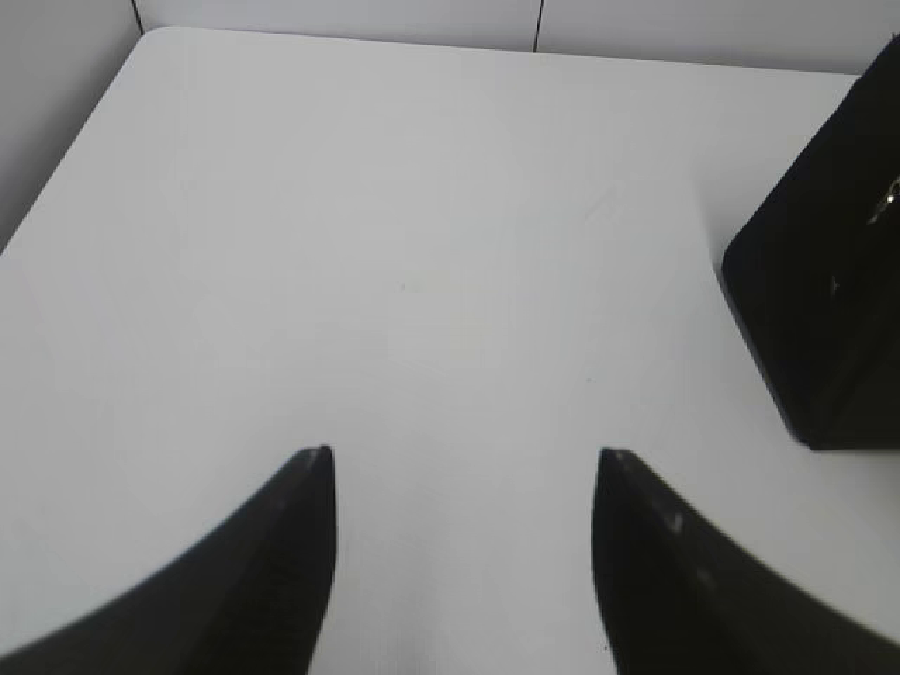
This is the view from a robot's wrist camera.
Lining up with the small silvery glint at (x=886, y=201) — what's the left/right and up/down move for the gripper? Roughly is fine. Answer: 0.20 m to the right / 0.01 m up
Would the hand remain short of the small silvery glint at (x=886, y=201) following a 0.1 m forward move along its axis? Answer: yes
